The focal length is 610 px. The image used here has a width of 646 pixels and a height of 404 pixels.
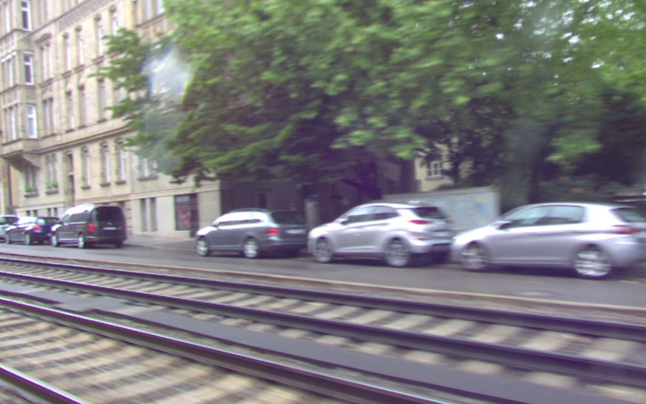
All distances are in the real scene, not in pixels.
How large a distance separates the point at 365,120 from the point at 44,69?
32.7 metres

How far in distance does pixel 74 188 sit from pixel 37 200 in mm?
4810

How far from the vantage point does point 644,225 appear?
10770 millimetres

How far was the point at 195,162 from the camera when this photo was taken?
21.1m

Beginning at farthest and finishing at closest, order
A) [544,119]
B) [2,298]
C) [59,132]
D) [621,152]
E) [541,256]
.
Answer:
[59,132] → [544,119] → [621,152] → [541,256] → [2,298]

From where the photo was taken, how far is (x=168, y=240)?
29368 millimetres

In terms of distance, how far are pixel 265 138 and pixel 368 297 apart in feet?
36.5

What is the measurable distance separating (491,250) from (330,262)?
4.60m

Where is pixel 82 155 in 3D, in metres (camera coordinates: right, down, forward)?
(-14.43, -2.75, 39.50)

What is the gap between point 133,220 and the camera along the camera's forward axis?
34408mm

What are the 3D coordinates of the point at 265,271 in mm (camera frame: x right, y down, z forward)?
(-1215, 1474, 13632)

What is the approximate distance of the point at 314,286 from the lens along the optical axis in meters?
10.5

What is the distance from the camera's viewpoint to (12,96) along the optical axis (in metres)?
44.6

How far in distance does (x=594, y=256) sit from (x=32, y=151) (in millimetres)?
41049

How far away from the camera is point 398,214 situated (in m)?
14.4

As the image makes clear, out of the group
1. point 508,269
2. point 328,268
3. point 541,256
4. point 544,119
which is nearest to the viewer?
point 541,256

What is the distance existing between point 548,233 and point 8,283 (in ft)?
34.9

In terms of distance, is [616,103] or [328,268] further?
[616,103]

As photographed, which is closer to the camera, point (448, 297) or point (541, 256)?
point (448, 297)

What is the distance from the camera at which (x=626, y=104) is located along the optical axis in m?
17.8

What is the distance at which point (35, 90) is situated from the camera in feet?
145

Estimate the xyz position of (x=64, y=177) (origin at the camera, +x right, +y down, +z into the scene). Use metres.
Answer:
(-16.24, -1.50, 41.44)
